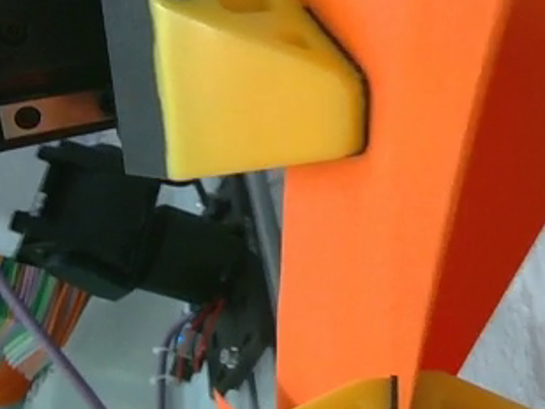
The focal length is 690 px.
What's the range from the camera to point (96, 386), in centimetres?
76.9 cm

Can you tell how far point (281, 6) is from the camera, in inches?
4.8 in

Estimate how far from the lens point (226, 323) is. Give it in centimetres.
49.4 cm

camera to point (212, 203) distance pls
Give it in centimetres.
58.2 cm

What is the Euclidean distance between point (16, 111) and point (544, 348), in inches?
7.4 in

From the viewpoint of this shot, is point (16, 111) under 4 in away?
nope

